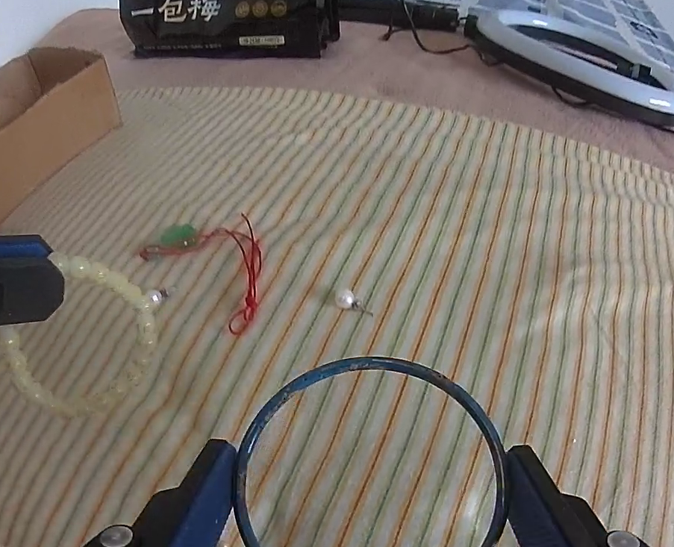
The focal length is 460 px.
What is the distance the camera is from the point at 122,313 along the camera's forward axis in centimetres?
21.4

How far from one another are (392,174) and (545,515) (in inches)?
8.85

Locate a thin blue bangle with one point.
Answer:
(370, 484)

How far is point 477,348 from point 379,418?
5.5cm

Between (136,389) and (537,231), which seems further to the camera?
(537,231)

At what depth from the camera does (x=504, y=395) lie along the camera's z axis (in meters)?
0.180

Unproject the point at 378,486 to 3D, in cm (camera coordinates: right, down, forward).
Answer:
(1.5, 8.0, 15.9)

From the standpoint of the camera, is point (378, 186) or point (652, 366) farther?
point (378, 186)

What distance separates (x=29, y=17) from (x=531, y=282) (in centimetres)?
80.4

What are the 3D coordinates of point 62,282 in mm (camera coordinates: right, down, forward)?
(-80, 0, 116)

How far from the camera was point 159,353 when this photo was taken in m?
0.199

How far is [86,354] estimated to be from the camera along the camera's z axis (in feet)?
0.652

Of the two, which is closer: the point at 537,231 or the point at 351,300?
the point at 351,300

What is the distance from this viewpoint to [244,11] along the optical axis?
0.390m

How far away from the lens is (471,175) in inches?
10.56

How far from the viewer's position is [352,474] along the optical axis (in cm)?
16.3

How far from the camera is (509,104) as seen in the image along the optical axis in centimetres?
35.1

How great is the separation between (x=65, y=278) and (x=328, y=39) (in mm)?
393
